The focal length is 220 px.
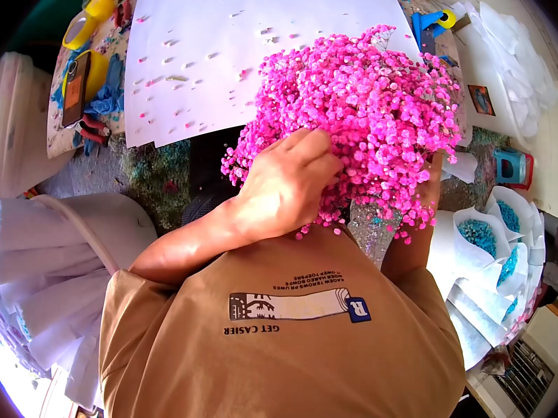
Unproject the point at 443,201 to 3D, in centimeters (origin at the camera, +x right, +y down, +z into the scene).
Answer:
(119.5, -7.0, 123.2)

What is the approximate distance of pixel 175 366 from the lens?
0.426 ft

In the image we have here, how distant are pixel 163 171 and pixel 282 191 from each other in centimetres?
90.3

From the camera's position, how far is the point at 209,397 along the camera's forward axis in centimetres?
11.0

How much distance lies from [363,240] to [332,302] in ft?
3.69

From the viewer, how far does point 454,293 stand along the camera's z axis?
2.771 ft

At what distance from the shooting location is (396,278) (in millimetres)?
355

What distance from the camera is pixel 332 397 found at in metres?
0.11

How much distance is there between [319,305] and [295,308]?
24 mm

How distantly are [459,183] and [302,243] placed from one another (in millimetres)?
1759

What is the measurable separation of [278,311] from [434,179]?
0.29 m

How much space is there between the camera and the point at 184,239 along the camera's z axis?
0.25m

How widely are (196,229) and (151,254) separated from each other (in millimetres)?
88

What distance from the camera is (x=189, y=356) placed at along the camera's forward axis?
14.0 centimetres

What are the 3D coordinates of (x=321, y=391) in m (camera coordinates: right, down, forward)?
(0.031, 0.137, 0.115)

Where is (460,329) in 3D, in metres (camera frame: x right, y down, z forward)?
(1.029, 0.679, 0.740)

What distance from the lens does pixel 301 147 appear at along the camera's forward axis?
0.618 ft

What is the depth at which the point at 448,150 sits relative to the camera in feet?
0.62
